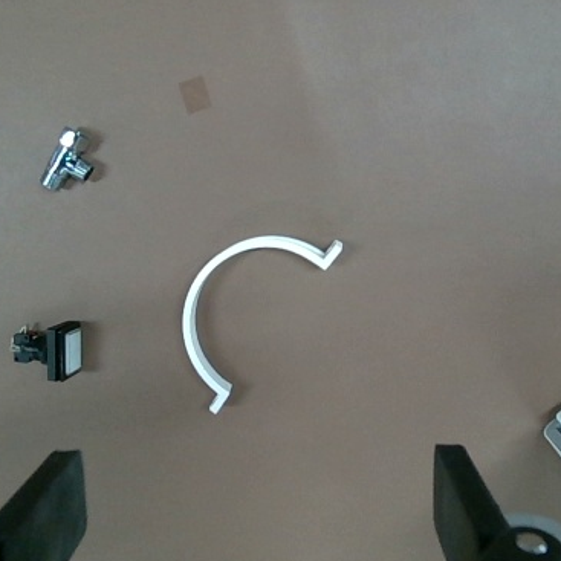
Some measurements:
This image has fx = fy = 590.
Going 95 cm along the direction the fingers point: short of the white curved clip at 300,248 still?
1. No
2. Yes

1

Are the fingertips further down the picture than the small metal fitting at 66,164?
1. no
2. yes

2

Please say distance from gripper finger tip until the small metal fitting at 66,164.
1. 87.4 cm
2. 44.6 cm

2

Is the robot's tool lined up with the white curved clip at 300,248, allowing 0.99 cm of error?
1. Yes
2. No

2

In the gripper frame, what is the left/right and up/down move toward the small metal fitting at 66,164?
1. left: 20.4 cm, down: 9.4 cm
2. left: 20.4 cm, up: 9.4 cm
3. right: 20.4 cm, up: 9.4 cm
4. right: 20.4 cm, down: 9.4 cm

2

